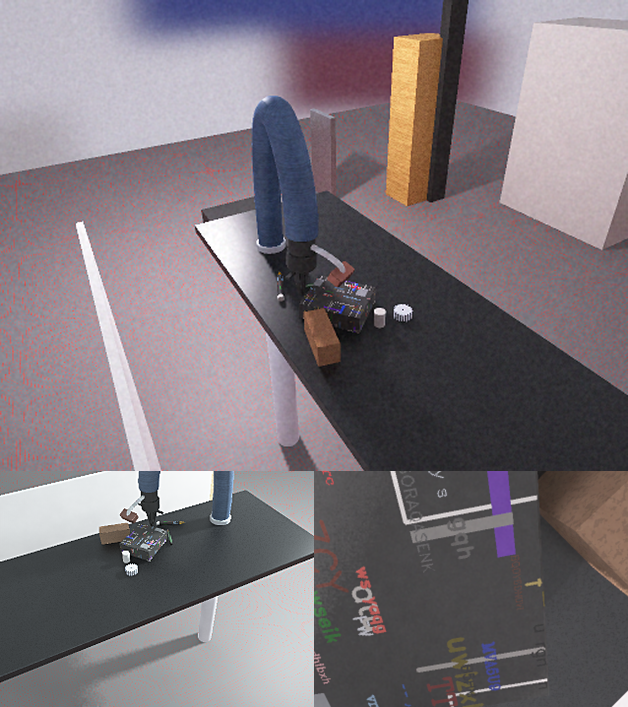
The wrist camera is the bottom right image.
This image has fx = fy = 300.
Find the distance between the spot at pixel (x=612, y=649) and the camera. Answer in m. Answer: 0.168
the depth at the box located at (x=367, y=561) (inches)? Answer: 3.4
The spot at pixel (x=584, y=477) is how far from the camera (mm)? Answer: 93
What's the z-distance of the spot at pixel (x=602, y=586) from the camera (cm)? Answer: 15.0
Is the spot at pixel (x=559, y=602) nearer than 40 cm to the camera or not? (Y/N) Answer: Y
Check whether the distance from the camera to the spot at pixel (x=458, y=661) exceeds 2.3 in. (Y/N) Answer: Y
